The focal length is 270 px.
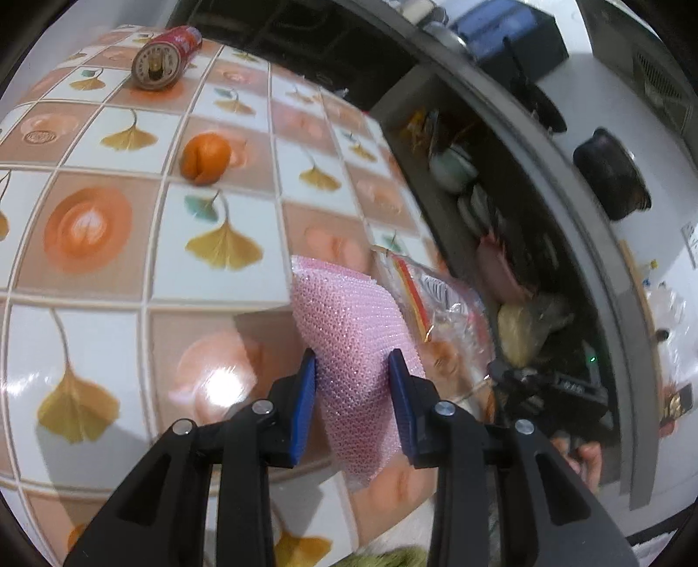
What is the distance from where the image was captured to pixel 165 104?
166 millimetres

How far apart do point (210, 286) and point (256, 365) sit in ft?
0.176

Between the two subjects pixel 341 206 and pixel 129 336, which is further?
pixel 341 206

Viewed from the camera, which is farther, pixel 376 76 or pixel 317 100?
pixel 376 76

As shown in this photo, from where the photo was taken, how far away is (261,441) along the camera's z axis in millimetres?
65

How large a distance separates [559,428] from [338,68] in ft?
5.092

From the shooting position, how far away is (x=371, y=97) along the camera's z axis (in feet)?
3.309

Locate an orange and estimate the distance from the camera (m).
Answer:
(204, 158), 0.149 m

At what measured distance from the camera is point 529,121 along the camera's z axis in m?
0.458

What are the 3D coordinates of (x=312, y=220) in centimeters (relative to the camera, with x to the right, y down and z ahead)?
(-3.2, -6.2, 22.1)

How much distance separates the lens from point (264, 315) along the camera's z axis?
158mm

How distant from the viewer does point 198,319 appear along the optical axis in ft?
0.427

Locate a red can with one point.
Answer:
(164, 57)

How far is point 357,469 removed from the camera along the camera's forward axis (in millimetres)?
104

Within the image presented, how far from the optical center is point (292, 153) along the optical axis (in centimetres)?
24.7

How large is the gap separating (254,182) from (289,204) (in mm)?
36

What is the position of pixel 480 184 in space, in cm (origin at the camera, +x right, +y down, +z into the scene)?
(47.8, -39.9, 84.1)

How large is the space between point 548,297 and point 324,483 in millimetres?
830

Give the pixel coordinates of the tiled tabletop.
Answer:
(108,244)

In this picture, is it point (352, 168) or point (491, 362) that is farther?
point (352, 168)
